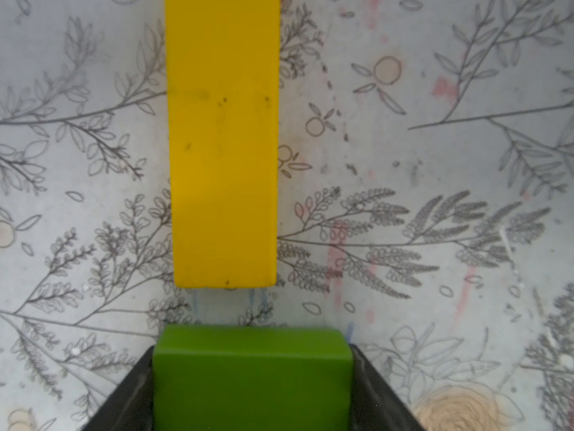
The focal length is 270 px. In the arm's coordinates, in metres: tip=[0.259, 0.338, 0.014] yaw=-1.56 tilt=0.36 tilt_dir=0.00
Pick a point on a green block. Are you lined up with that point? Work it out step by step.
Green block: at (253, 387)
Spot straight below the gripper: (253, 360)
Error right in the image ~ 0.000 m
Error up in the image ~ 0.001 m
Image right, in the arm's axes = (cos(yaw), sin(yaw)) = (cos(-1.56), sin(-1.56)) = (0.011, -1.000)
Image up, in the arm's axes = (-sin(yaw), cos(yaw)) = (1.000, 0.011)
Move = error right * image right + error up * image up = 0.000 * (0.011, -1.000) + 0.001 * (1.000, 0.011) = (0.001, 0.000) m
Goal = tip + move = (0.259, 0.338) + (0.001, 0.000) = (0.260, 0.338) m
Length of the move = sqrt(0.001**2 + 0.000**2) = 0.001 m
Lined up (within 0.02 m)? 0.001 < 0.02, so yes
